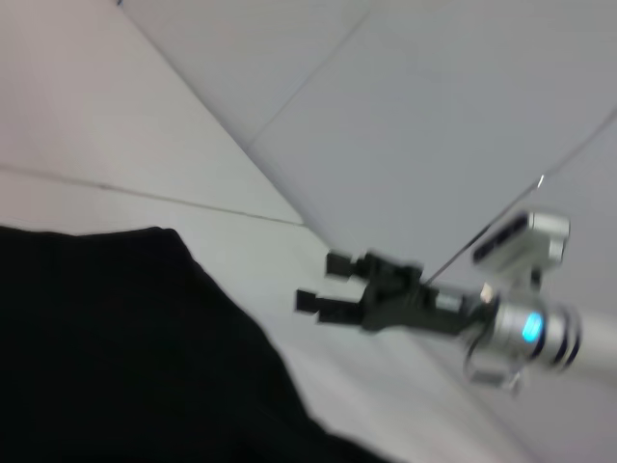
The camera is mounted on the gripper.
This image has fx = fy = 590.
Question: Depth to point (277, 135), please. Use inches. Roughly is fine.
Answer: 37 inches

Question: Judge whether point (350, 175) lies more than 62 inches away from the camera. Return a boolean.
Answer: false

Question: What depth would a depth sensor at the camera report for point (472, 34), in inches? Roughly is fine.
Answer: 33 inches

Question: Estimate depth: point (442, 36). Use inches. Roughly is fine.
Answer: 33 inches

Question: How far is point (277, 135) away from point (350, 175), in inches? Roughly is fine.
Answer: 5 inches

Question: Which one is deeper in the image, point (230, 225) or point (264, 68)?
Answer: point (264, 68)

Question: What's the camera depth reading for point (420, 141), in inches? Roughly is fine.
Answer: 34 inches

